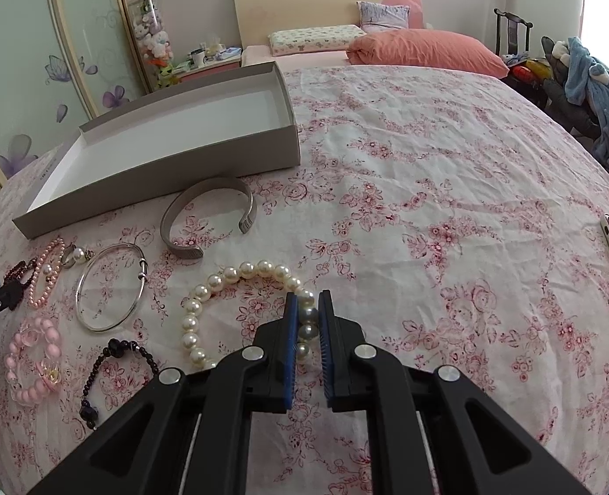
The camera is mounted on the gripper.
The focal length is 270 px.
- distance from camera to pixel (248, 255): 15.3 cm
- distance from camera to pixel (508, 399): 8.6 cm
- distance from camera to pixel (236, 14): 142.7 cm
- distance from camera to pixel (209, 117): 26.9 cm
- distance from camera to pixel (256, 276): 14.5 cm
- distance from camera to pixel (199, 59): 149.3 cm
